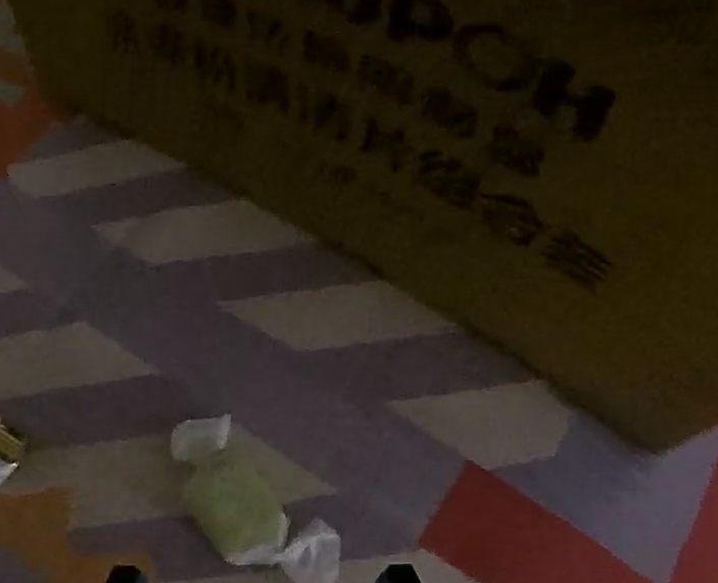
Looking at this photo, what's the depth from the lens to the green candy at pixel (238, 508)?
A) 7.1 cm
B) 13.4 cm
B
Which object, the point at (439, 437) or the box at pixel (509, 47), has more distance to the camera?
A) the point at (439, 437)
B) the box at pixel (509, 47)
A
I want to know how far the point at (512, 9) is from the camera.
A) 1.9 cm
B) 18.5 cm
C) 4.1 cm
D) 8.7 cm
D
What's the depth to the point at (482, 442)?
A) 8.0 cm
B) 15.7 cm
B
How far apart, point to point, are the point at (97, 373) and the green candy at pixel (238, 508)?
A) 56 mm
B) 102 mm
A
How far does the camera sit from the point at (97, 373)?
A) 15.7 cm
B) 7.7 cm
A
